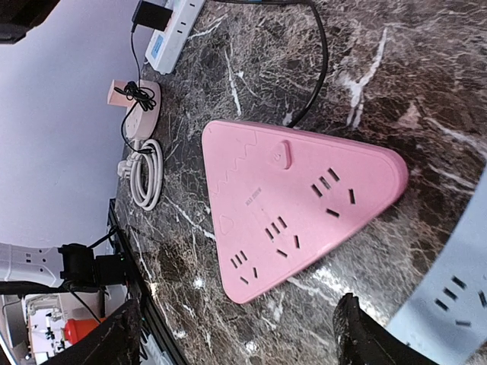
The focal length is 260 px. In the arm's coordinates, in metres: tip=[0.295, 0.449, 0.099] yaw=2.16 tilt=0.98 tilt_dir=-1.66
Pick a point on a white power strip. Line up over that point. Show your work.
White power strip: pixel (166, 43)
Going straight down, the gripper lands at: (342, 273)
Gap right in the picture ≈ -0.214 m
Gap up in the picture ≈ 0.267 m
Picture right, in the arm's axes = (cos(yaw), sin(yaw)) = (cos(2.16), sin(2.16)) = (-0.556, 0.831)
Picture up, in the arm's axes = (-sin(yaw), cos(yaw)) = (-0.831, -0.556)
Move = gap right × picture right + gap up × picture up = -0.214 × (-0.556, 0.831) + 0.267 × (-0.831, -0.556) = (-0.103, -0.326) m
Goal = tip + move = (0.295, 0.449) + (-0.103, -0.326) = (0.192, 0.123) m
Length of the move = √((-0.103)² + (-0.326)²) = 0.342 m
Lined up before the move (within 0.02 m)? 0.342 ≥ 0.02, so no
